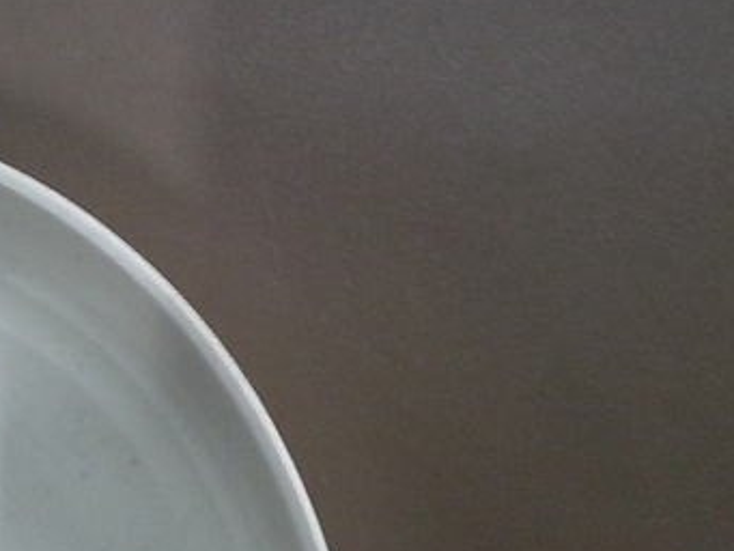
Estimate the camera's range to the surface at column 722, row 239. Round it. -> roughly 18 cm
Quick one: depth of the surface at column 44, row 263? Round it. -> roughly 16 cm
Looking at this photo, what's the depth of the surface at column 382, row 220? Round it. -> roughly 18 cm
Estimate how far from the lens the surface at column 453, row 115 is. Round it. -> roughly 18 cm
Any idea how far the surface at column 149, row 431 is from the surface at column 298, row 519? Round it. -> roughly 3 cm
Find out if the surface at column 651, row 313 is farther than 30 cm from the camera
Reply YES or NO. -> NO
